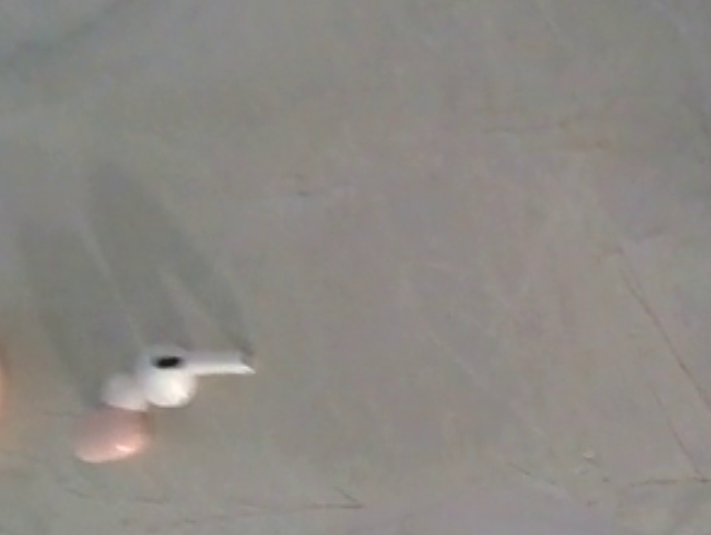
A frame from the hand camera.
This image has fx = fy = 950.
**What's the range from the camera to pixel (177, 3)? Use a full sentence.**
In camera coordinates, pixel (177, 3) has a depth of 26.4 centimeters.

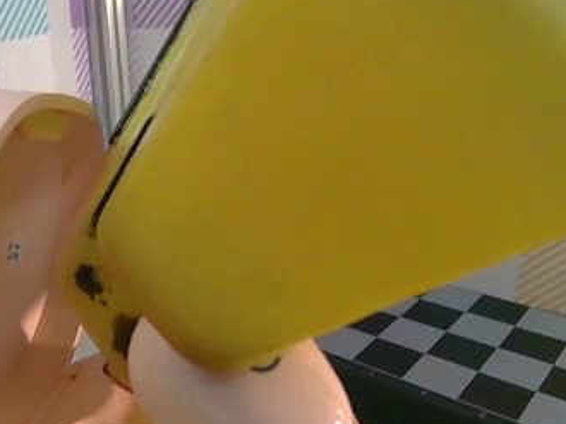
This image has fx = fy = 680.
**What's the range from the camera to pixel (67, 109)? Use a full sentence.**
In camera coordinates, pixel (67, 109) has a depth of 7.4 centimeters.

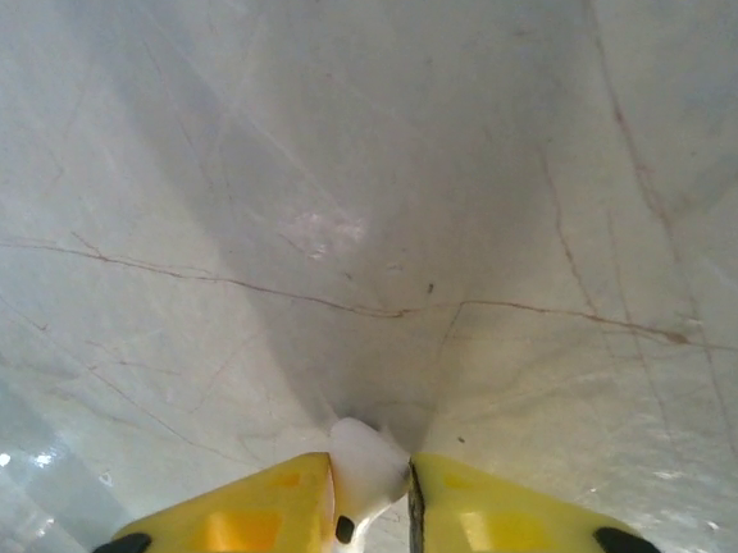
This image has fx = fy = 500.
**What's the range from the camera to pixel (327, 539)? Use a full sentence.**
In camera coordinates, pixel (327, 539) has a depth of 7.9 centimeters.

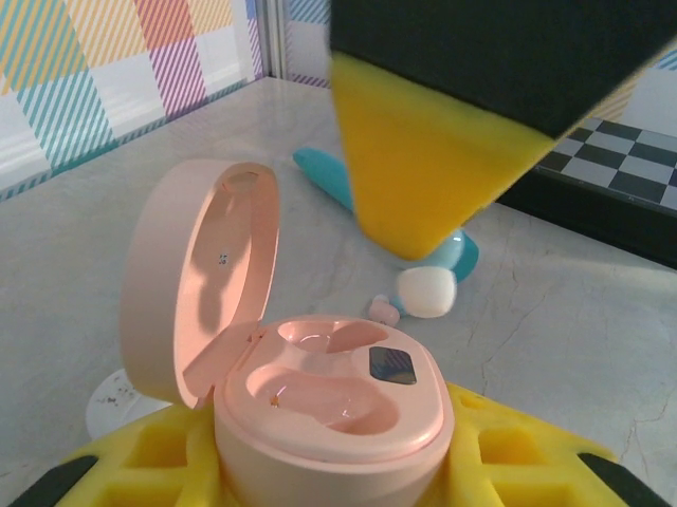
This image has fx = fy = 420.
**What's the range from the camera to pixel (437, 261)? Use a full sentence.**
In camera coordinates, pixel (437, 261) has a depth of 8.3 centimeters.

